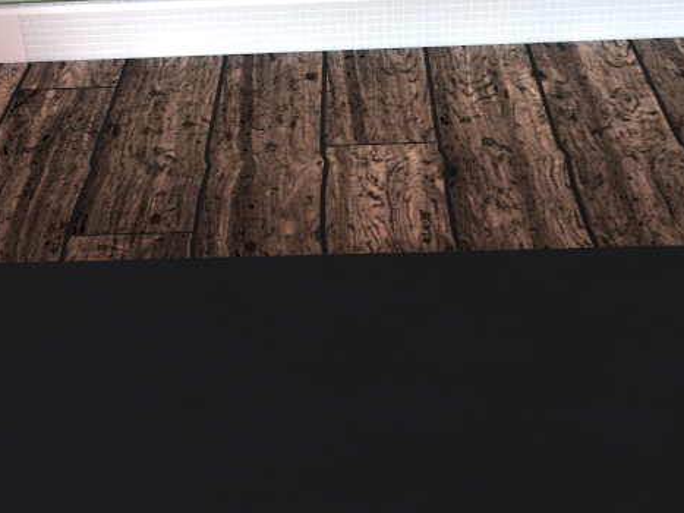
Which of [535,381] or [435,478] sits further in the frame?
[535,381]

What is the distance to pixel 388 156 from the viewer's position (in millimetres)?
2344

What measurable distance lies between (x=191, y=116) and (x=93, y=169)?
0.26 meters

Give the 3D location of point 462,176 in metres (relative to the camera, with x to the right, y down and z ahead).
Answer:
(0.21, -0.14, 2.27)

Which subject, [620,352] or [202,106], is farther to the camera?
[202,106]

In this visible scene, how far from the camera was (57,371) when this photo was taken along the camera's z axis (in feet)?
1.73

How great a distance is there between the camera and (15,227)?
7.11ft

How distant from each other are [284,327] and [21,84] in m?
2.25

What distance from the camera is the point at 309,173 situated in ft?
7.54

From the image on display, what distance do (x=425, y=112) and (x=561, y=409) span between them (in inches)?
79.6

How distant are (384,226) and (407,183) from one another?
0.48 ft

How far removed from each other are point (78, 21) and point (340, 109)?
63 cm

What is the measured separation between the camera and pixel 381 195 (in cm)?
222

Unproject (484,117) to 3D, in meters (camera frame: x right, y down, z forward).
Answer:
(0.27, -0.26, 2.46)

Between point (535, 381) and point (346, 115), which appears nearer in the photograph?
point (535, 381)

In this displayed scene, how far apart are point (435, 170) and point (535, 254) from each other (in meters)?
1.71

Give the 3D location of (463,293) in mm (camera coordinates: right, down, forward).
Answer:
(52, 16, 566)

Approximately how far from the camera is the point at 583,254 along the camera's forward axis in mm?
590

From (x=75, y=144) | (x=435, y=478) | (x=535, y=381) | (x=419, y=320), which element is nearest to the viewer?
(x=435, y=478)

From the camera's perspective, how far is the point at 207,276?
583 millimetres

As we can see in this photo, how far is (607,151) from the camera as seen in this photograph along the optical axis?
2.33 meters

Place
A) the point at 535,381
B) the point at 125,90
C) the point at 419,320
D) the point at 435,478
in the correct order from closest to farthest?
the point at 435,478 → the point at 535,381 → the point at 419,320 → the point at 125,90

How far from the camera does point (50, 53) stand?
275cm
